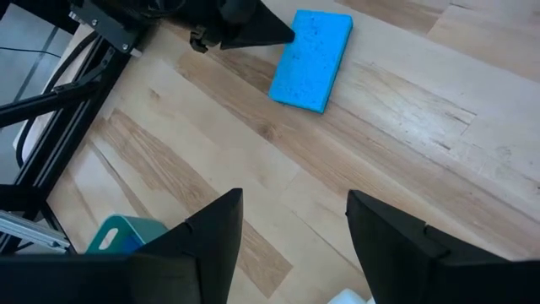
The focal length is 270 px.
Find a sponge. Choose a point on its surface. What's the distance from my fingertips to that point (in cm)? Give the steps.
Where the fingertips would meet: pixel (296, 200), depth ≈ 10.9 cm
Sponge: pixel (310, 60), depth ≈ 29.7 cm
Ahead = object depth - fingertip depth = 29.7 - 10.9 = 18.8 cm
Right of the fingertips ≈ 3.4 cm
Down from the fingertips ≈ -12.0 cm
Distance = sqrt(ahead^2 + right^2 + down^2) = sqrt(18.8^2 + 3.4^2 + (-12.0)^2) = 22.6 cm
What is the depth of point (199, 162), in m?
0.36
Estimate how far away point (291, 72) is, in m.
0.30
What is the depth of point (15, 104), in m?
0.38
